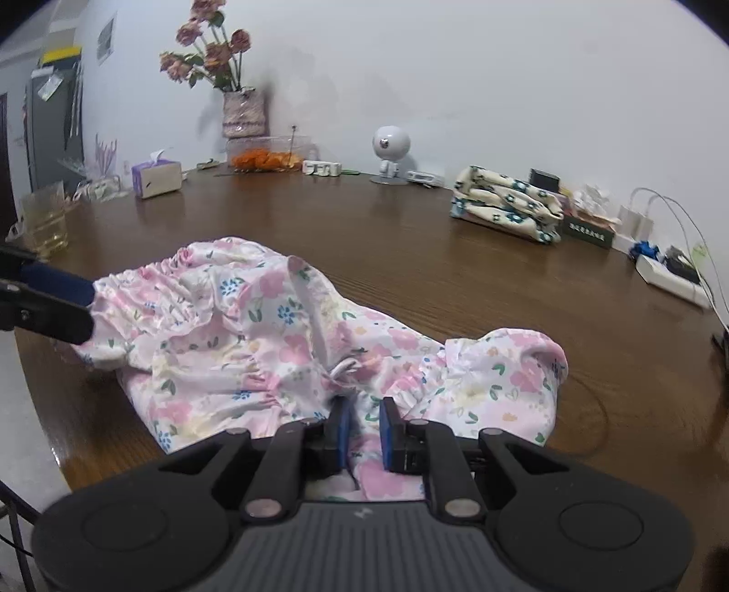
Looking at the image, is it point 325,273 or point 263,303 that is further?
point 325,273

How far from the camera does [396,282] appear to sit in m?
0.30

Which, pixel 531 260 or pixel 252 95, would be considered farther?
pixel 252 95

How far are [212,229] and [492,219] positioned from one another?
38.8 cm

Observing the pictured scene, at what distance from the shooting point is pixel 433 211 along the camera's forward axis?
0.51 m

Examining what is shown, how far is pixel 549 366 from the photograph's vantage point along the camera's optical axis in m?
0.14

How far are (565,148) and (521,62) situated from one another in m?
0.20

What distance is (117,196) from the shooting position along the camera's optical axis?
2.075 ft

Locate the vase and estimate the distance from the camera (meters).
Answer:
[244, 114], 0.791 meters

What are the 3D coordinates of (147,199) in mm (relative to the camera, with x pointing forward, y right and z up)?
(577, -457, 276)

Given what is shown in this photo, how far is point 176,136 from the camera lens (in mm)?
1126

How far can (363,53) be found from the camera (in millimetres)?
630

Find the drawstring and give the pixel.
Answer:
(342, 369)

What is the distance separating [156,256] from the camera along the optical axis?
1.090 feet

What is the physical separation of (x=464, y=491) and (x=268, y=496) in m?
0.04

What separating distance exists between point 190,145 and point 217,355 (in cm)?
137.7

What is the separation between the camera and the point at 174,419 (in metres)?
0.12

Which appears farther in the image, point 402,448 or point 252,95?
point 252,95

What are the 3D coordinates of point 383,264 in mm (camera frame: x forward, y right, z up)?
(331, 21, 64)
